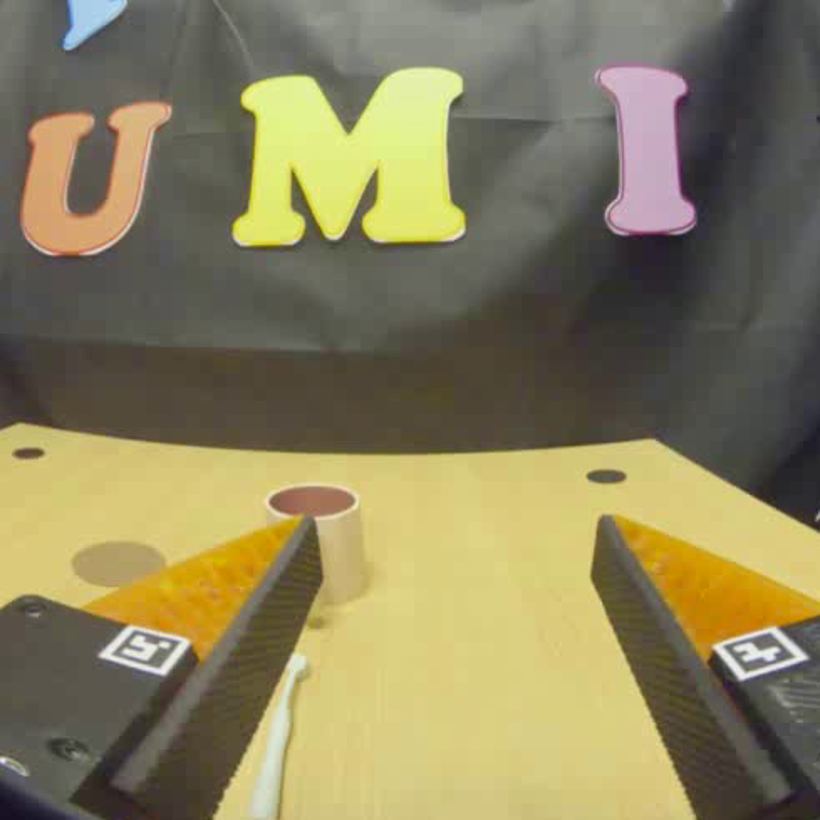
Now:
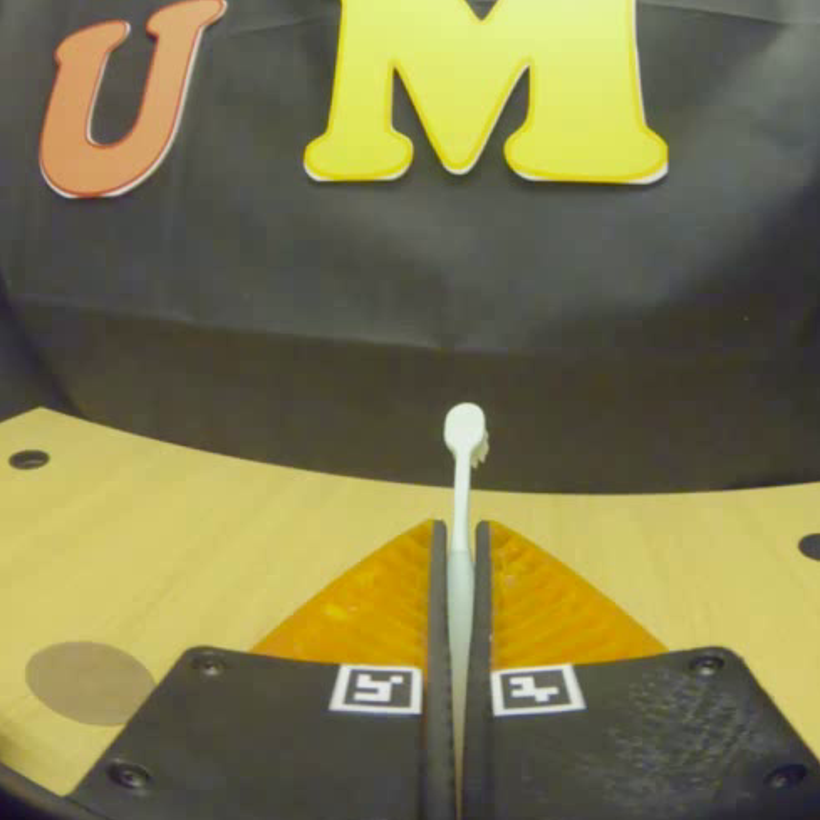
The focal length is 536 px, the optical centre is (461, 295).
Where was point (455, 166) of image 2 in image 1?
[331, 235]
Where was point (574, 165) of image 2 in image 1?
[406, 231]
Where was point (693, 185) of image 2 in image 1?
[482, 238]
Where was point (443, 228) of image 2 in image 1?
[325, 274]
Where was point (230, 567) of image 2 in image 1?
[198, 497]
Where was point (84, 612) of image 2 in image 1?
[104, 528]
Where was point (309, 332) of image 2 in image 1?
[238, 346]
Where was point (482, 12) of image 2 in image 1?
[348, 129]
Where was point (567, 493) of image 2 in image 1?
[420, 451]
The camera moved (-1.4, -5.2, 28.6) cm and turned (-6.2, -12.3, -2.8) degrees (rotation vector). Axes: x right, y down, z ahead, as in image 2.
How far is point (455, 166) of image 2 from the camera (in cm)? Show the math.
Match in image 1: (331, 235)
Lens distortion: too large to triangulate
Estimated depth ≈ 50.0 cm
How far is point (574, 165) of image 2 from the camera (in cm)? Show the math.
Match in image 1: (406, 231)
Lens distortion: too large to triangulate
Estimated depth ≈ 47.6 cm
